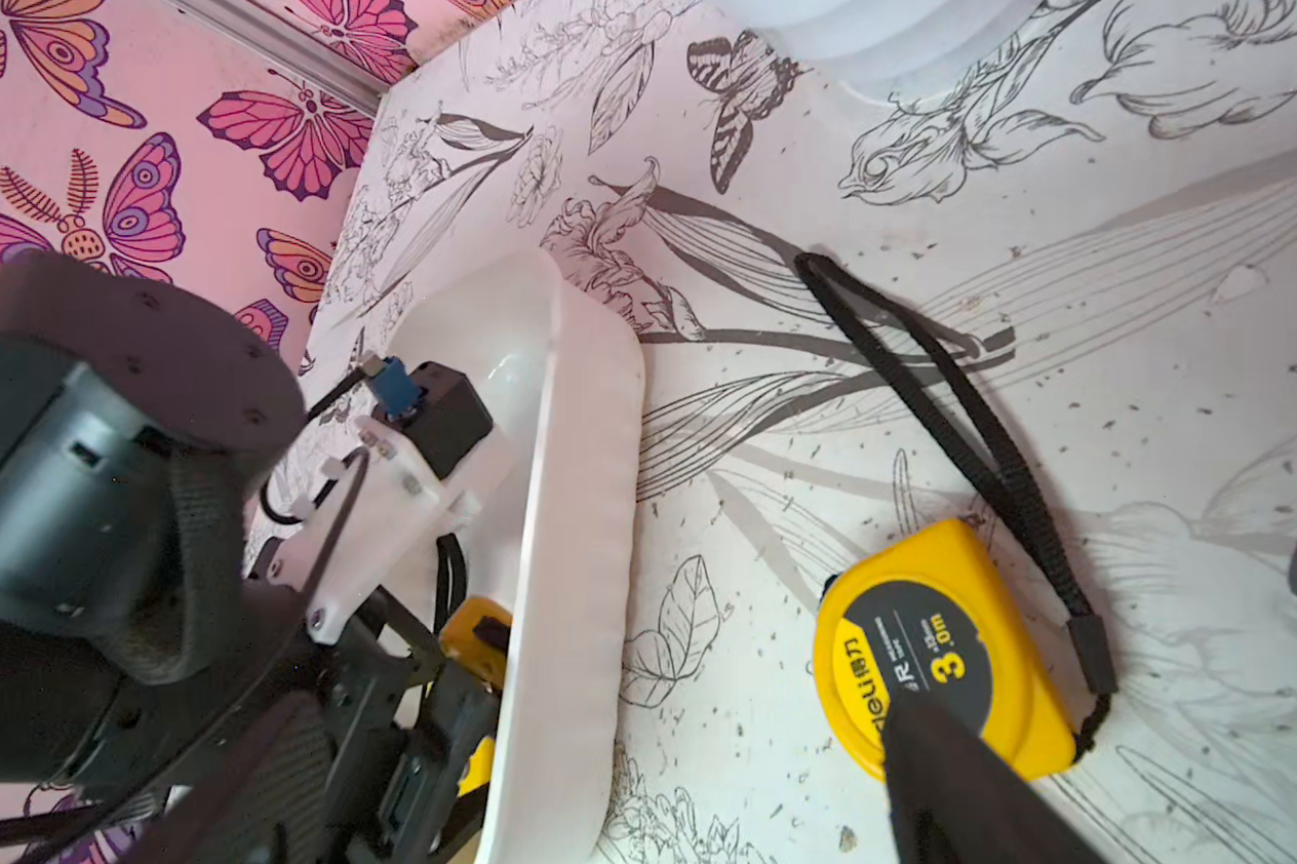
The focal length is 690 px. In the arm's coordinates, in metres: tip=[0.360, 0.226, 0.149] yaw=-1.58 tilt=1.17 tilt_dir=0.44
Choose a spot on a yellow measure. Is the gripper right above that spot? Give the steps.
Yellow measure: at (924, 628)
Spot straight below the gripper: (994, 752)
Offset right in the picture ~ -0.001 m
Offset up in the picture ~ 0.026 m
Picture right, in the arm's axes = (cos(yaw), sin(yaw)) = (cos(-1.58), sin(-1.58)) = (-0.009, -1.000)
Picture up, in the arm's axes = (-sin(yaw), cos(yaw)) = (1.000, -0.009)
Move = offset right * picture right + offset up * picture up = -0.001 * (-0.009, -1.000) + 0.026 * (1.000, -0.009) = (0.026, 0.001) m
Goal = tip + move = (0.360, 0.226) + (0.026, 0.001) = (0.386, 0.227) m
Distance to move = sqrt(0.026**2 + 0.001**2) = 0.026 m
Lined up (within 0.02 m)? 0.026 >= 0.02, so no
